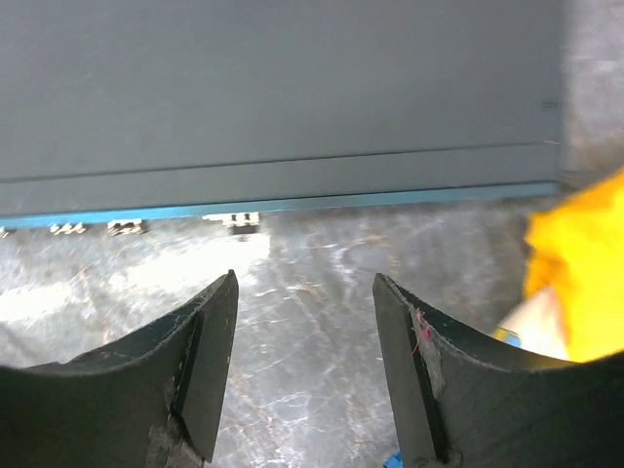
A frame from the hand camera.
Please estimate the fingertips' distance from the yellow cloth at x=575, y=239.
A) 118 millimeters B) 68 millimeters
A

